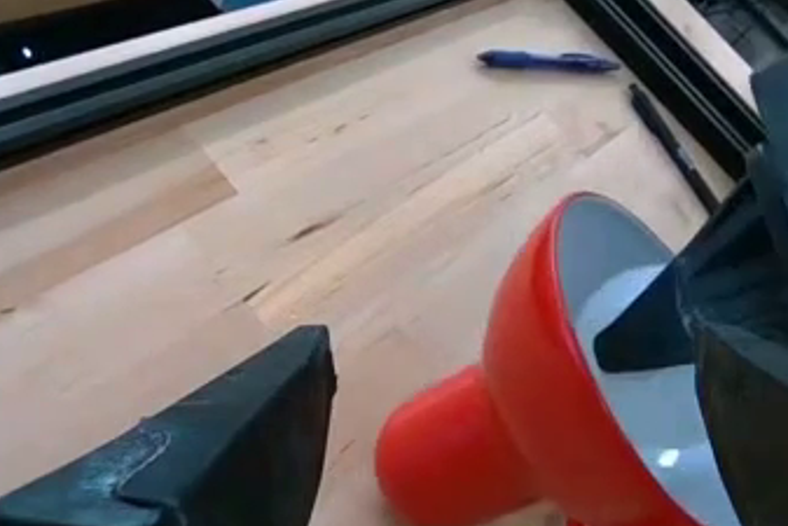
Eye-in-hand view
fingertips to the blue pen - 436 mm
